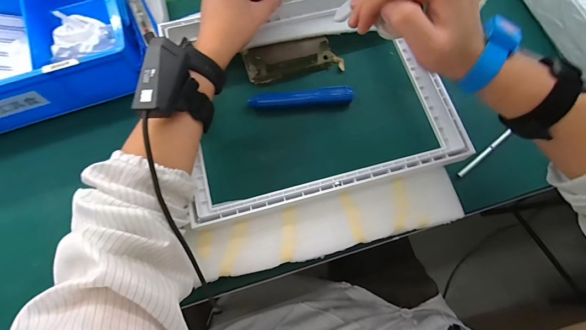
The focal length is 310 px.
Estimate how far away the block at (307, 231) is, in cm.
35.5
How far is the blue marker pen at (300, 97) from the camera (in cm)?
44.1
